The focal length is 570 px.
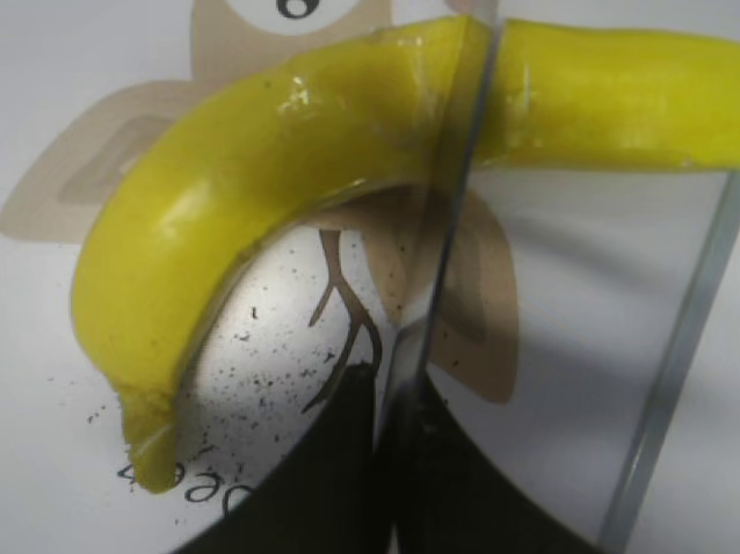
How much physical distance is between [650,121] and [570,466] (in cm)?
8.8

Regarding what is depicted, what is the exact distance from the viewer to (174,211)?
0.350 feet

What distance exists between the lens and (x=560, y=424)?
0.487 feet

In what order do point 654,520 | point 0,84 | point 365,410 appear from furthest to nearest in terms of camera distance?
1. point 654,520
2. point 0,84
3. point 365,410

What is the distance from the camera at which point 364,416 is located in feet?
0.314

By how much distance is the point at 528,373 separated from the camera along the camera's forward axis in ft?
0.480

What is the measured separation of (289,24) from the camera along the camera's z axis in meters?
0.134

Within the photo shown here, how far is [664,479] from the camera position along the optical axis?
0.159 meters

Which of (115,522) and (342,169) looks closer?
(342,169)

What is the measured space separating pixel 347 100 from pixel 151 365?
67 millimetres

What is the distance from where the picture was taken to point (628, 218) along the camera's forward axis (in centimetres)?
14.5

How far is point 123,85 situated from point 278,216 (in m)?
0.056

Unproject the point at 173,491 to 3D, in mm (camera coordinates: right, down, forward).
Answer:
(-48, 53, 142)

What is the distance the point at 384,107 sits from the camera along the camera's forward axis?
109 millimetres

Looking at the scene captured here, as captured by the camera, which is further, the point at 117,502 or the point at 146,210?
the point at 117,502

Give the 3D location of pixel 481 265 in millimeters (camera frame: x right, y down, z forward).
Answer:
(28, -3, 142)

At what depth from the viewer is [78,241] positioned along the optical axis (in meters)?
0.136

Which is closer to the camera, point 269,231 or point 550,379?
point 269,231

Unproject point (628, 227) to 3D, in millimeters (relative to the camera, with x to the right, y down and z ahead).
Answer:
(66, -13, 145)

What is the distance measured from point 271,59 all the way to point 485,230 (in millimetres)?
66

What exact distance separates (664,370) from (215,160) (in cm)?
12.3

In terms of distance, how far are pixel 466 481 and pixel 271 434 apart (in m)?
0.076

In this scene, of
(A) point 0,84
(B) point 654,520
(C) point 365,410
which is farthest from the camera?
(B) point 654,520
